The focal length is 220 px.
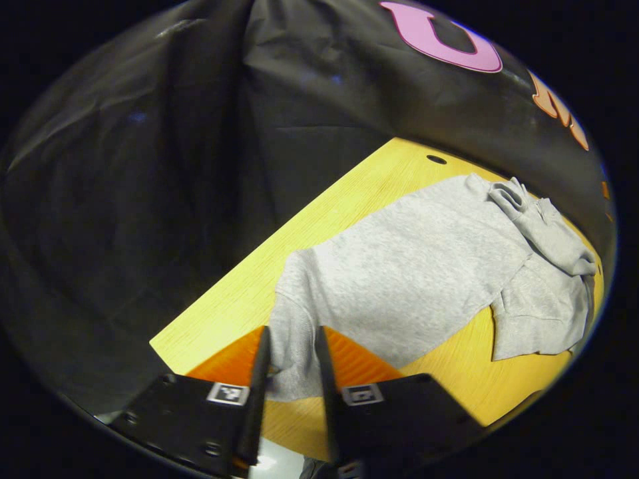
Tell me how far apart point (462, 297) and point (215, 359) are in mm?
189

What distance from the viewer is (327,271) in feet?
0.56

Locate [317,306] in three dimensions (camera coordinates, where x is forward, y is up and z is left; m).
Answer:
(0.144, -0.054, 0.000)

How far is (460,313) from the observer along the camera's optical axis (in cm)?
13.9

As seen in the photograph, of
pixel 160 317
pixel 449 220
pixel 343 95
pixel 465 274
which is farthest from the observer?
pixel 343 95

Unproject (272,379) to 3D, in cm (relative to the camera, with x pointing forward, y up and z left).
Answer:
(9.4, -9.0, 2.4)

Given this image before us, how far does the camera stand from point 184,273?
1.394 feet

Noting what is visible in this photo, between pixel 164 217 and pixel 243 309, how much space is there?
0.33 m

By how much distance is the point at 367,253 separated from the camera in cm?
18.6

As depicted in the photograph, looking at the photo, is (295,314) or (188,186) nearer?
(295,314)

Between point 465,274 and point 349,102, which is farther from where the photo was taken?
point 349,102

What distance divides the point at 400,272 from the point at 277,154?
57.9 centimetres

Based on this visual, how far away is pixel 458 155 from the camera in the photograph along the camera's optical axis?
0.48m

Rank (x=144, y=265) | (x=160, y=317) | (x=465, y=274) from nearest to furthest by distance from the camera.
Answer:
1. (x=465, y=274)
2. (x=144, y=265)
3. (x=160, y=317)

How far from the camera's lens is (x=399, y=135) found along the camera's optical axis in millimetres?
525

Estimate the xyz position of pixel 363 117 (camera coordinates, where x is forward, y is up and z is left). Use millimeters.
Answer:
(501, 388, -135)

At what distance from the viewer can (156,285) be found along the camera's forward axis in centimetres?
34.7

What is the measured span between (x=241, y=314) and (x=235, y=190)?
496mm

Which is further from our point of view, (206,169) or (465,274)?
(206,169)

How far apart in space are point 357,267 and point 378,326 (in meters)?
0.06

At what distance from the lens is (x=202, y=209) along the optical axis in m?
0.44

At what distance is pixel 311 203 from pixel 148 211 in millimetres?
301

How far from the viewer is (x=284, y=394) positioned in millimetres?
89
